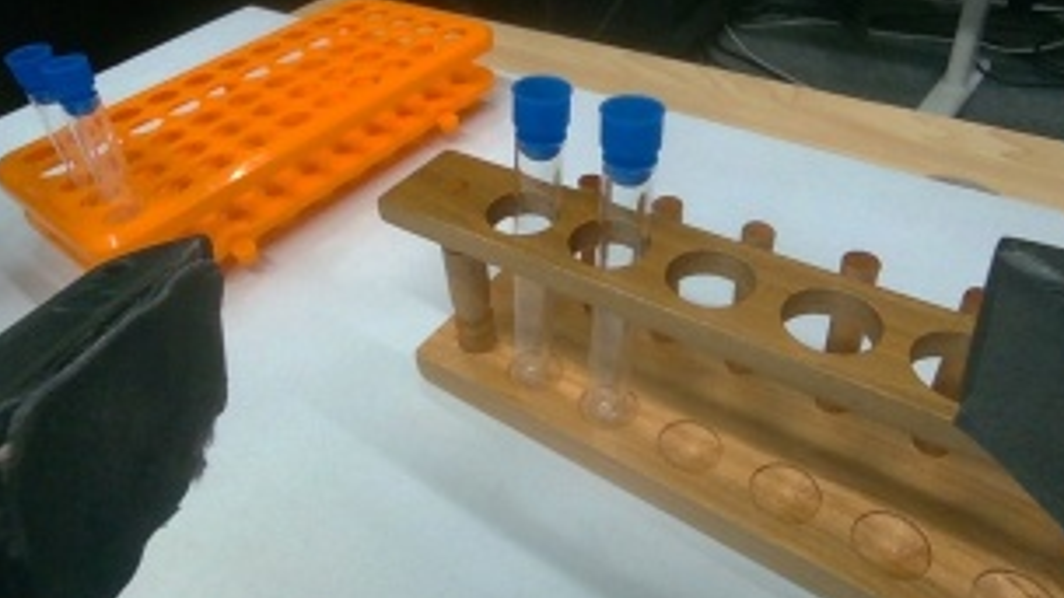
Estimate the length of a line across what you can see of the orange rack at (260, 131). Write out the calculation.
Real span ≈ 23.5 cm
Edges: (58, 240), (487, 42)
Span in pixels = √((487 − 58)² + (240 − 42)²) = 472 px
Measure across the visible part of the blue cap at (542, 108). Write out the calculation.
Real span ≈ 2.2 cm
Edges: (542, 78), (542, 159)
Span in pixels = 159 − 78 = 81 px
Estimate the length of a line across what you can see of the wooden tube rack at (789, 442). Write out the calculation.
Real span ≈ 9.3 cm
Edges: (708, 533), (861, 254)
Span in pixels = √((861 − 708)² + (533 − 254)²) = 318 px
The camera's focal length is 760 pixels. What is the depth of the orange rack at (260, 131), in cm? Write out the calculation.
Depth = focal length × real span / span in pixels = 760 × 23.5 / 472 = 37.8 cm
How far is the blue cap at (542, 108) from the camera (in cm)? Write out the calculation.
Depth = focal length × real span / span in pixels = 760 × 2.2 / 81 = 20.6 cm
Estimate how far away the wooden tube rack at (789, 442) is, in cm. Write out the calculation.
Depth = focal length × real span / span in pixels = 760 × 9.3 / 318 = 22.2 cm
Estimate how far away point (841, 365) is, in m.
0.168
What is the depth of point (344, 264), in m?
0.353
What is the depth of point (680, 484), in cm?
22.8
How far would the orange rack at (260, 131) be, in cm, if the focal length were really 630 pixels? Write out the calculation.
Depth = focal length × real span / span in pixels = 630 × 23.5 / 472 = 31.4 cm
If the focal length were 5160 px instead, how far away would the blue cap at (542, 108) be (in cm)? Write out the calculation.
Depth = focal length × real span / span in pixels = 5160 × 2.2 / 81 = 140.1 cm
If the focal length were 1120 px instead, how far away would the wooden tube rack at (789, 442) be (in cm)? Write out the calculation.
Depth = focal length × real span / span in pixels = 1120 × 9.3 / 318 = 32.8 cm
